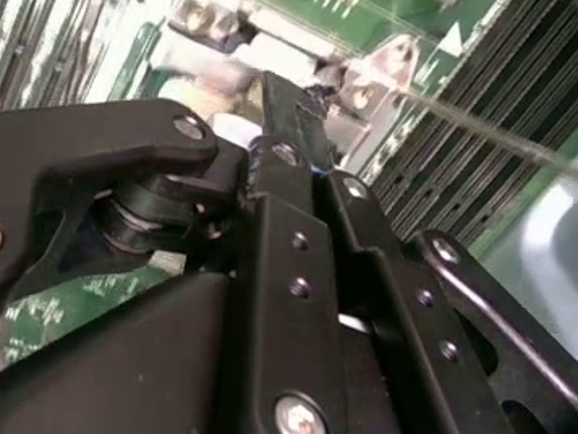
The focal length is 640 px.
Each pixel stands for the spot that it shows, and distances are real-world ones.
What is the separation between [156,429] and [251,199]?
0.045 metres

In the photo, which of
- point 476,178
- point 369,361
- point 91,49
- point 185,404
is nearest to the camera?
point 185,404

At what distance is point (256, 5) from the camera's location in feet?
0.486

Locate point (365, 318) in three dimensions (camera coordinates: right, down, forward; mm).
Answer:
(11, 15, 100)

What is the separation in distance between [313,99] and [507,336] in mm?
74

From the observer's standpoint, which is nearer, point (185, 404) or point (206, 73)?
point (185, 404)

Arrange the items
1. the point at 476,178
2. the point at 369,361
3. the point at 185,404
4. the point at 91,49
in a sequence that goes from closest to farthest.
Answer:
the point at 185,404 < the point at 369,361 < the point at 91,49 < the point at 476,178

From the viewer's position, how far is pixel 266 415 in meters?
0.063

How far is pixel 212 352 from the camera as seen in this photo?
0.076 meters

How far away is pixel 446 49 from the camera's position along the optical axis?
0.162 meters

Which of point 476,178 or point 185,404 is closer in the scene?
point 185,404

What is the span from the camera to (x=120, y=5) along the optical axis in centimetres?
14.5

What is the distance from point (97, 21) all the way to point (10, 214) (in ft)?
0.295

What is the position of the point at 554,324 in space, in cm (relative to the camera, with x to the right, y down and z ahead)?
(6.9, 2.8, 17.8)

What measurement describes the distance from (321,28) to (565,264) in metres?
0.094

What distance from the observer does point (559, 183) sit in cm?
19.1

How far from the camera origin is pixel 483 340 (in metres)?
0.111

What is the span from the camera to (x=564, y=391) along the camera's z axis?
0.101 meters

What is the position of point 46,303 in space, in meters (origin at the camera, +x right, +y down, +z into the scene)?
(-0.078, 0.028, 0.203)

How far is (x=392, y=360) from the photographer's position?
8.9cm

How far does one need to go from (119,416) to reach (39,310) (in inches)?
6.15

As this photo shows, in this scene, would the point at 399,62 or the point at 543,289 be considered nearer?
the point at 399,62

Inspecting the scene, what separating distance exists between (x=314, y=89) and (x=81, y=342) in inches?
4.15
